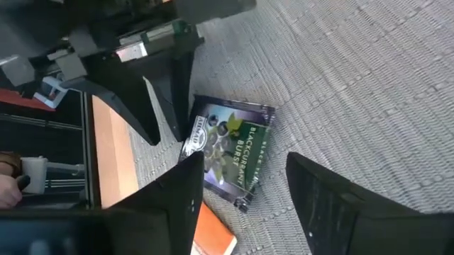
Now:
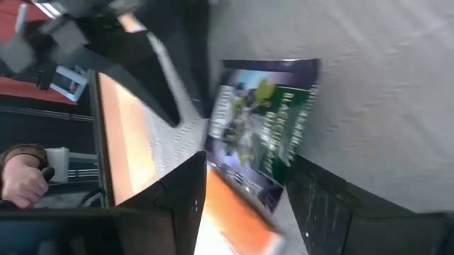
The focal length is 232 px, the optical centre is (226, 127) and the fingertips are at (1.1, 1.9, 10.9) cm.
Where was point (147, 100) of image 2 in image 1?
[133, 123]
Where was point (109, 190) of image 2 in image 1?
[96, 201]
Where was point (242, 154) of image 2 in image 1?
[218, 171]
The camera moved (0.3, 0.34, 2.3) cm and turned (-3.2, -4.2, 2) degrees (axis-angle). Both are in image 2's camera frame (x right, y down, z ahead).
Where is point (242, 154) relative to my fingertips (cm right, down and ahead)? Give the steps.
In image 1: (218, 171)
Lens distortion: small
Corrected for the turn = (218, 171) rotated by (3.2, 4.2, -2) degrees = (236, 158)
Parallax in x = 236 - 242 = -6 px, too small to triangulate
Depth by eye ≈ 11.9 cm
Right of the camera = (x - centre x) × depth / focal length = (242 - 226) × 11.9 / 232 = 0.8 cm
Down from the camera = (y - centre y) × depth / focal length = (154 - 127) × 11.9 / 232 = 1.4 cm
From the fingertips = (right, down, depth) - fingertips = (0.8, 1.4, 11.9) - (1.1, 1.9, 10.9) = (-0.3, -0.5, 1.0) cm
Would closing now pinch that exact spot? maybe
